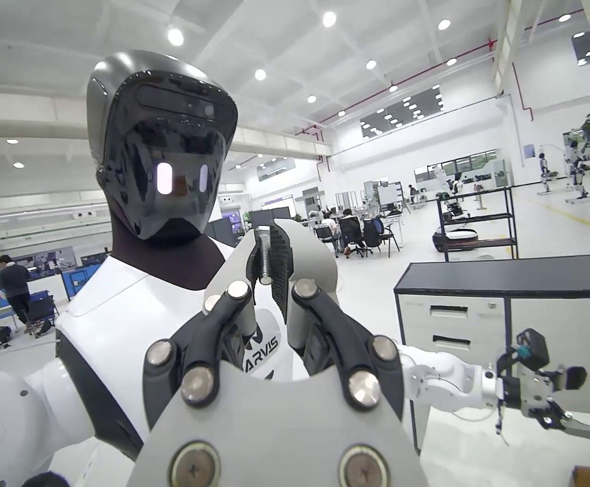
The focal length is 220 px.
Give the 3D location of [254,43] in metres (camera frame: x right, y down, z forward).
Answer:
(-0.459, -3.439, 3.757)

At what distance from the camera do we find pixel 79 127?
3.607 meters

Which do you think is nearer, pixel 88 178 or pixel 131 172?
pixel 131 172

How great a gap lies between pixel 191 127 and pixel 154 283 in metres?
0.190

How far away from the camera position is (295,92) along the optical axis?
5364 millimetres

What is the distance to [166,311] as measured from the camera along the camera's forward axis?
24.9cm

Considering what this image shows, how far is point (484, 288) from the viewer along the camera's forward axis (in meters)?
0.699

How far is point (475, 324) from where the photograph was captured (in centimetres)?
70.0

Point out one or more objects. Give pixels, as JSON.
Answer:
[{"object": "threaded bolt", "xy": [264, 258]}]

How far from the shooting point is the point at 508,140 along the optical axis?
4.638m

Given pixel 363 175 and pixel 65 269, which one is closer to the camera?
pixel 65 269

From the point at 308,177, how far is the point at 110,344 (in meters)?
7.495

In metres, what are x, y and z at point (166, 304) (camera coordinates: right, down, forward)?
(-0.131, 0.078, 0.253)

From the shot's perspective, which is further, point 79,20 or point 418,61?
point 418,61

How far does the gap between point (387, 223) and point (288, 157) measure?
4023mm

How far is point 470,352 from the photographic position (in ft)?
2.359

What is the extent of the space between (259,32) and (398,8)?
8.099 feet

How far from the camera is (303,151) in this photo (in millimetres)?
7236
